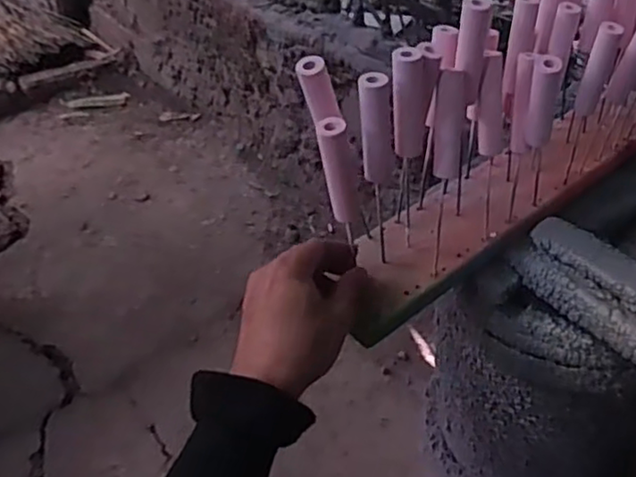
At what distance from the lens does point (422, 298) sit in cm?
50.4

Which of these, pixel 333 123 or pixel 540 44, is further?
pixel 540 44

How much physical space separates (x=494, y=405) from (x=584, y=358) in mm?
160

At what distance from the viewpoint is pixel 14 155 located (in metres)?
2.395

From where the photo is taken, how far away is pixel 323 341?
0.432 m

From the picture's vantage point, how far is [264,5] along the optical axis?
6.482 feet

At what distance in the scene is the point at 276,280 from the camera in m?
0.436

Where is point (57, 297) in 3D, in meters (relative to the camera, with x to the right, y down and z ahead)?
(-0.615, 0.141, 1.782)

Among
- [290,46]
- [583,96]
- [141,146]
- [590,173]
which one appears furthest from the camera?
[141,146]

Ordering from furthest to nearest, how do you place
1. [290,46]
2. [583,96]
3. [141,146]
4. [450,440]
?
[141,146] > [290,46] > [450,440] > [583,96]

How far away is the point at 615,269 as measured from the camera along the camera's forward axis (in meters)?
0.489

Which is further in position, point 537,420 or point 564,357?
point 537,420

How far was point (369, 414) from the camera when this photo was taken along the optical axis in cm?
140.2

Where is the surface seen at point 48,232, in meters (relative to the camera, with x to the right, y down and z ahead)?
(-0.726, -0.020, 2.030)

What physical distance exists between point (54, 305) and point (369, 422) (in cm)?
85.6

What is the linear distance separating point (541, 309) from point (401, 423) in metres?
0.885

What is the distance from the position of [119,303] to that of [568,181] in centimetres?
134.6

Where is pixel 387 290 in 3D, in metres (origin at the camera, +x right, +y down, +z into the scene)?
(0.055, 0.040, 0.499)

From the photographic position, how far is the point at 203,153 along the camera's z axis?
2213 millimetres

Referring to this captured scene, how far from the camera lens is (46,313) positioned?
1751 mm

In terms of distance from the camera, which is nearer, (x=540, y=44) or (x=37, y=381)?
(x=540, y=44)

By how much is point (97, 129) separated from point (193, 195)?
654mm

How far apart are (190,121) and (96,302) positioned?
0.881 meters
